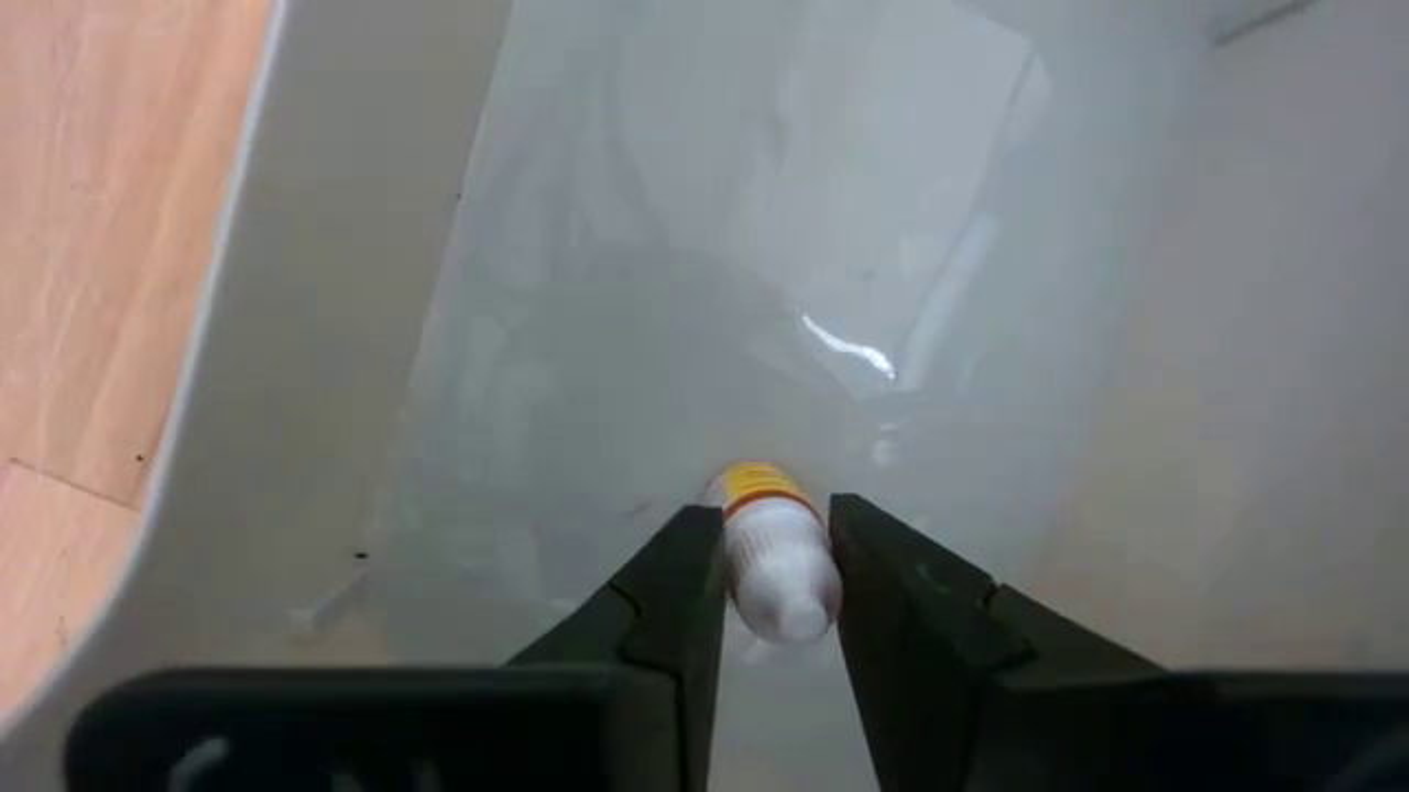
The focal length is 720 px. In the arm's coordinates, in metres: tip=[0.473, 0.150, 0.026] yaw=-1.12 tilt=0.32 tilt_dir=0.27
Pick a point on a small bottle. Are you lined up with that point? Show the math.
Small bottle: at (769, 557)
Spot straight below the gripper: (775, 520)
Offset right in the picture ≈ -0.004 m
Offset up in the picture ≈ -0.003 m
Picture right, in the arm's axes = (cos(yaw), sin(yaw)) = (cos(-1.12), sin(-1.12)) = (0.436, -0.900)
Picture up, in the arm's axes = (-sin(yaw), cos(yaw)) = (0.900, 0.436)
Move = offset right · picture right + offset up · picture up = -0.004 · (0.436, -0.900) + (-0.003) · (0.900, 0.436) = (-0.004, 0.002) m
Target = tip + move = (0.473, 0.150) + (-0.004, 0.002) = (0.469, 0.152) m
Length of the move = √((-0.004)² + 0.002²) = 0.004 m
Lined up (within 0.02 m)? 0.004 < 0.02, so yes
